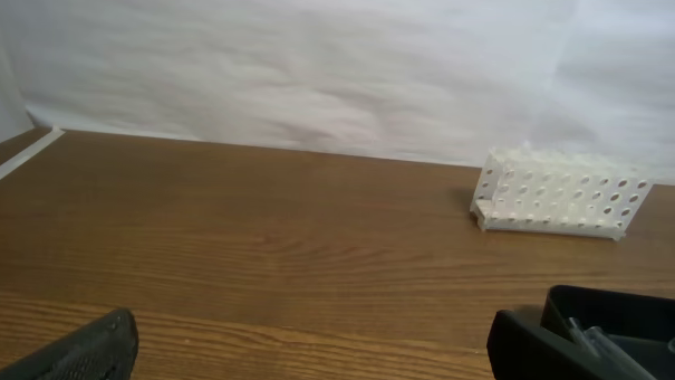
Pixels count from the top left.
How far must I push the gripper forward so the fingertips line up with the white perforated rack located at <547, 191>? About 34.1 centimetres.
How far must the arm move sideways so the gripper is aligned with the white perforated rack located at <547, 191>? My estimate is 26.6 centimetres right.
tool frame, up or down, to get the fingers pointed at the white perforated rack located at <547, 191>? Shift down.
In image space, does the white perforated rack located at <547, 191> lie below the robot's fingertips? No.
